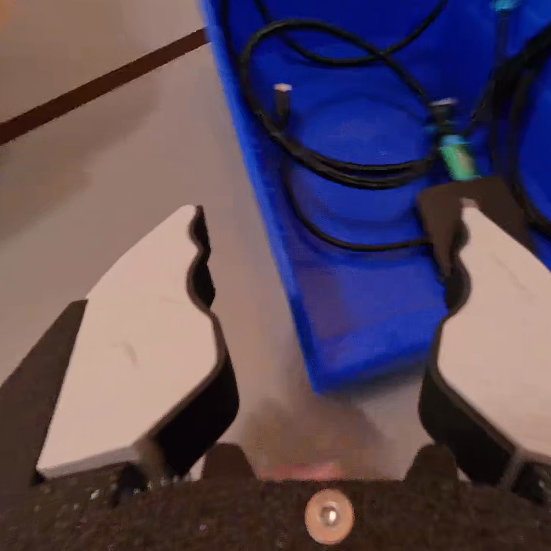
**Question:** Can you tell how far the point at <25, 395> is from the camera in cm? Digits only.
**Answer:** 7.6

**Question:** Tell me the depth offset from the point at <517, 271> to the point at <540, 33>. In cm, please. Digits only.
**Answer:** 11.6

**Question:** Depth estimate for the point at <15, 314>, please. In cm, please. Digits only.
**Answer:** 24.3

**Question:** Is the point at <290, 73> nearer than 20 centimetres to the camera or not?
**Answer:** no

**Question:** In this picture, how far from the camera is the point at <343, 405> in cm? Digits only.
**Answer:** 20.6

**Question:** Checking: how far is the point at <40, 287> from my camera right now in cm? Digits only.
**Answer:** 25.0

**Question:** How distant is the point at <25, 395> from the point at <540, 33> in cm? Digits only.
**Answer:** 28.5

